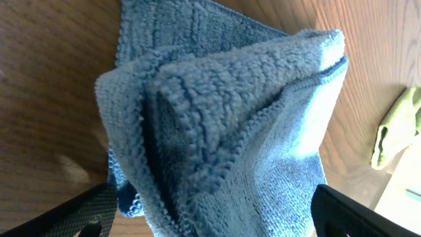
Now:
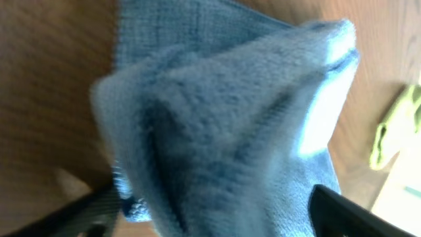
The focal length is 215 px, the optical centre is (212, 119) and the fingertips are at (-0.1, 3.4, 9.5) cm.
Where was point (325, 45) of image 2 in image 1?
[317, 53]
